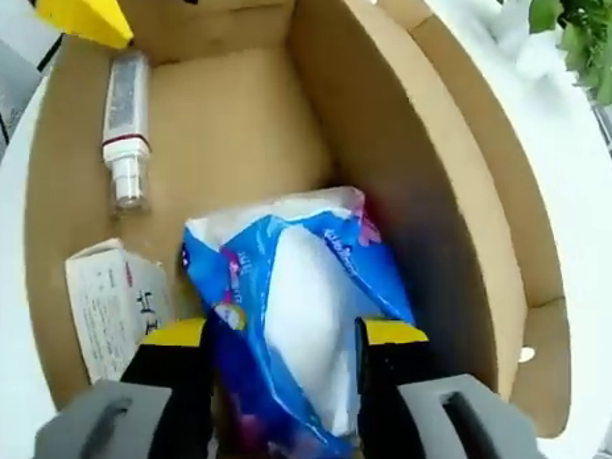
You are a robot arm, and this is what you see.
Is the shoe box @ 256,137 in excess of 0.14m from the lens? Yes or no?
yes
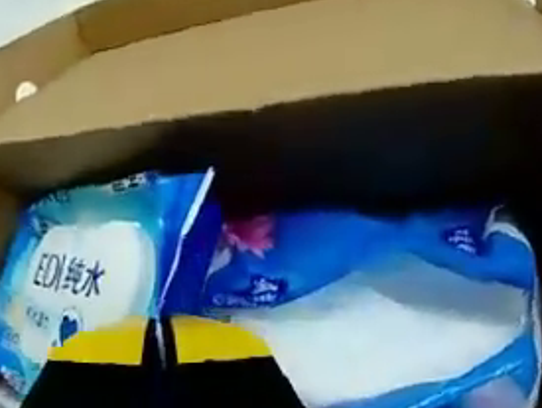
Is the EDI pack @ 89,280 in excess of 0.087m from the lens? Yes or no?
yes
